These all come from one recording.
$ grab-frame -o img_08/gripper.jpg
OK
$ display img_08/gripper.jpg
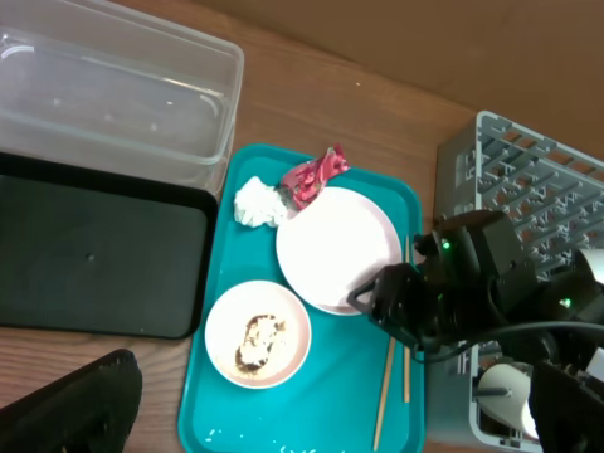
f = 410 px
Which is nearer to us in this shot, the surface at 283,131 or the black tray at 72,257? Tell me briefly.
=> Looks like the black tray at 72,257.
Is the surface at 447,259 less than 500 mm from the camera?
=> Yes.
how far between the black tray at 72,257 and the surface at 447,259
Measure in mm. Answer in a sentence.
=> The distance is about 414 mm.
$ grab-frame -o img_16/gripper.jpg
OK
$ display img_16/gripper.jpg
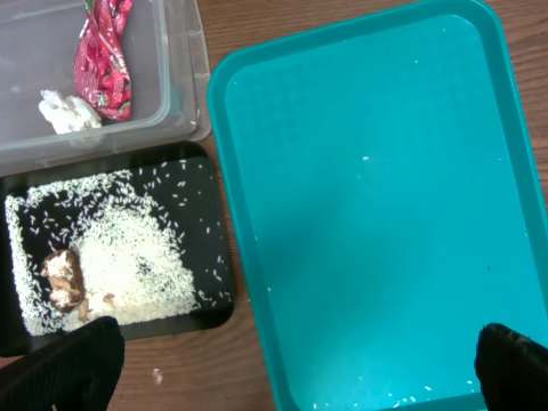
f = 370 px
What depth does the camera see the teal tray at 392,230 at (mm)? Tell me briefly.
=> Somewhere near 375 mm.
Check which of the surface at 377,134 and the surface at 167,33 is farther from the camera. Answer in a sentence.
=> The surface at 377,134 is the farther one.
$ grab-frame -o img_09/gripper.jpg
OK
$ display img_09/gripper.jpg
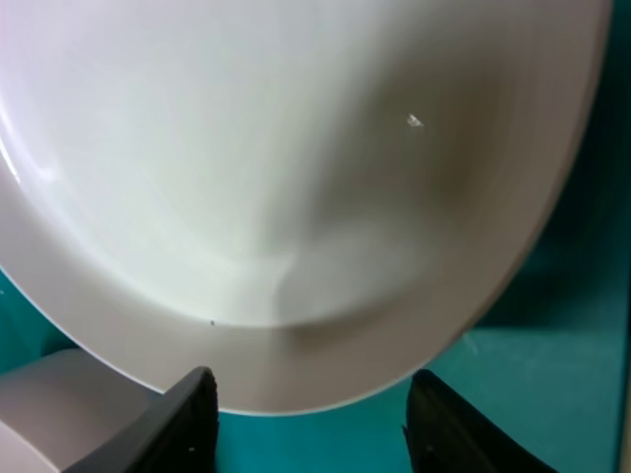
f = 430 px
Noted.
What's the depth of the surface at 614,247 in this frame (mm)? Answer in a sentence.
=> It's roughly 89 mm from the lens.
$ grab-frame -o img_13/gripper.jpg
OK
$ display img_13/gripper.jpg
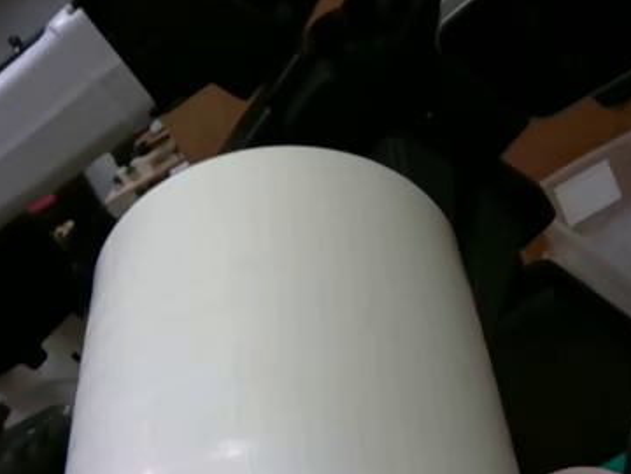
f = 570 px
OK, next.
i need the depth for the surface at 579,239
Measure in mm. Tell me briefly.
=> About 594 mm from the camera.
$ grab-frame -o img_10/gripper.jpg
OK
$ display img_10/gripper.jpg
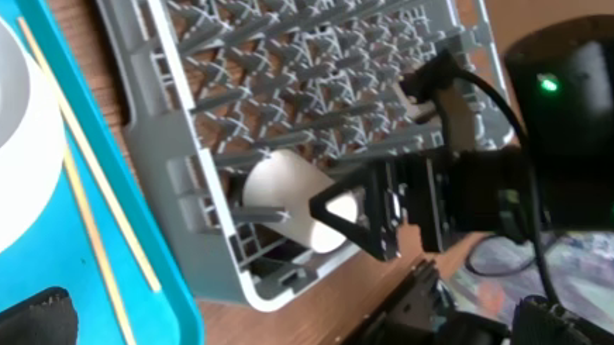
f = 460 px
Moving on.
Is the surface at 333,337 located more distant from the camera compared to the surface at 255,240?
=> Yes.
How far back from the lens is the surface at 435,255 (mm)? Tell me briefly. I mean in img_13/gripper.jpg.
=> 97 mm or so.
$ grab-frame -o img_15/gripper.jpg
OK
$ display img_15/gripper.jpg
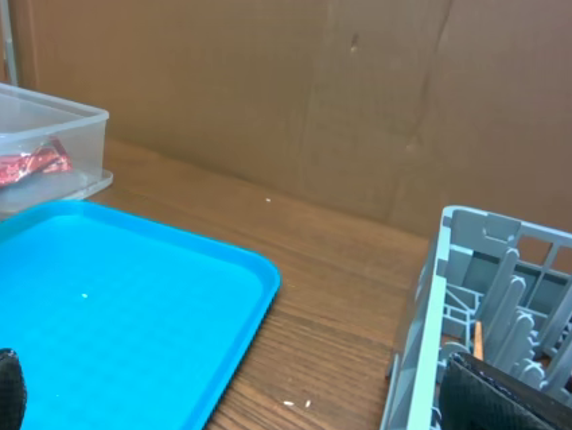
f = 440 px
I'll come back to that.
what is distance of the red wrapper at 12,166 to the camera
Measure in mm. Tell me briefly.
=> Looks like 441 mm.
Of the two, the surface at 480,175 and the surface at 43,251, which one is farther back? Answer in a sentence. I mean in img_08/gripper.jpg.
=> That would be the surface at 480,175.
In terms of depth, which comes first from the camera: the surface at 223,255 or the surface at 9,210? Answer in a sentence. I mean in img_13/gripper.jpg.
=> The surface at 223,255 is nearer.
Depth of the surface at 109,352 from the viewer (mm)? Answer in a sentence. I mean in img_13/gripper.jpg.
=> The surface at 109,352 sits about 88 mm away.
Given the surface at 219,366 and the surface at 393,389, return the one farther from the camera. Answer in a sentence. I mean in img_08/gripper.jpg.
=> The more distant is the surface at 393,389.
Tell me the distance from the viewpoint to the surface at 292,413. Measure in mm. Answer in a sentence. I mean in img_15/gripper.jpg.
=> It's roughly 315 mm from the lens.
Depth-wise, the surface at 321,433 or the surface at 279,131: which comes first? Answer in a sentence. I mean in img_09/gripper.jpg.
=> The surface at 279,131 is nearer.
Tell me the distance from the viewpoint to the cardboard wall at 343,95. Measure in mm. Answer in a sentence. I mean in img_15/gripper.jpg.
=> That's 602 mm.
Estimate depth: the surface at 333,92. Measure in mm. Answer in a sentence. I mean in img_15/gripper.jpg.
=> It's 607 mm away.
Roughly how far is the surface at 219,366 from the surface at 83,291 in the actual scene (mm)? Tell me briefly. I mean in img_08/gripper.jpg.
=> 175 mm
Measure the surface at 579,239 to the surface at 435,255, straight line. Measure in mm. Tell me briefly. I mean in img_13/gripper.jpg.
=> Looks like 563 mm.
